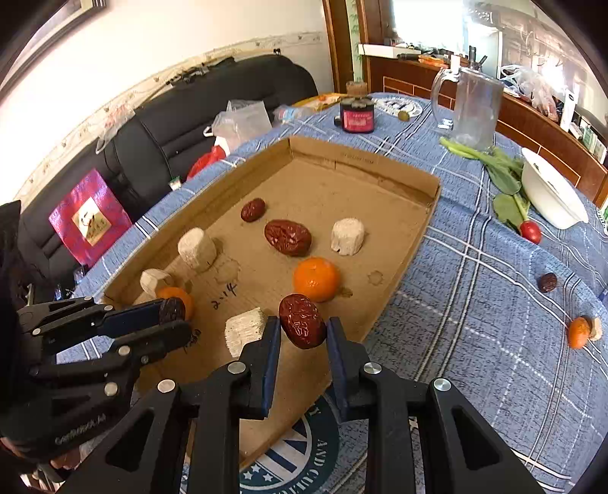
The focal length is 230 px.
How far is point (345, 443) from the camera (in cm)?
11.5
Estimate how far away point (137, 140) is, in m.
0.711
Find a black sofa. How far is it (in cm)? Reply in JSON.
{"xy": [213, 106], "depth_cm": 82.3}
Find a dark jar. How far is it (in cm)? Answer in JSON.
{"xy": [357, 116], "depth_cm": 31.2}
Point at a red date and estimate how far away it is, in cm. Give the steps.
Pixel: (302, 321)
Opposite edges: (286, 295), (316, 347)
Apparent span = sqrt((316 - 286)**2 + (347 - 295)**2) = 60 px
Real span ~ 3.3 cm
Depth = focal length * real span / apparent span = 230 * 3.3 / 60 = 12.7 cm
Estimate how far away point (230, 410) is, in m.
0.059
